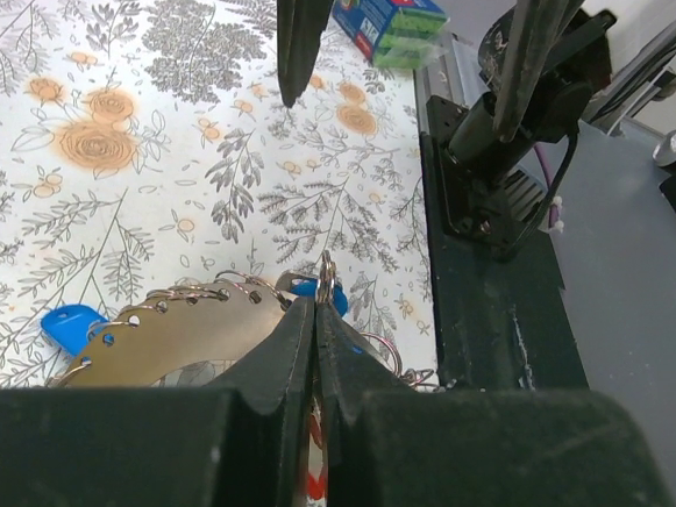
the point at (248, 245) depth from viewpoint: 0.275 meters
the point at (322, 142) camera range: 0.368 meters
range the point at (248, 245) to the point at (623, 58): 0.291 meters
nearest to cam (the point at (623, 58)|the point at (630, 207)): the point at (623, 58)
